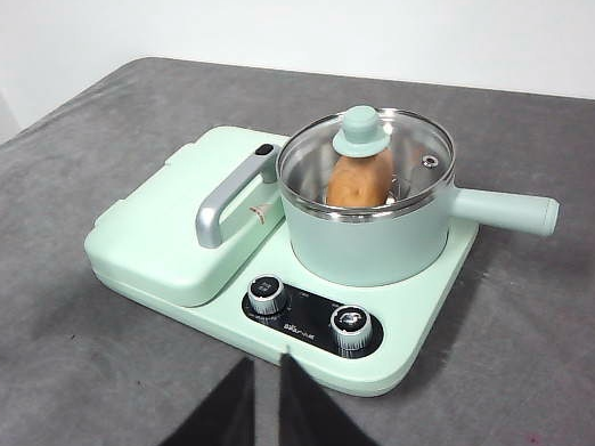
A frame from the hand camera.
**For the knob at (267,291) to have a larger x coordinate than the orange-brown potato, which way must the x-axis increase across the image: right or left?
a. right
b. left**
b

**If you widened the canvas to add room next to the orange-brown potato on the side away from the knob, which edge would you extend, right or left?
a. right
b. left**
a

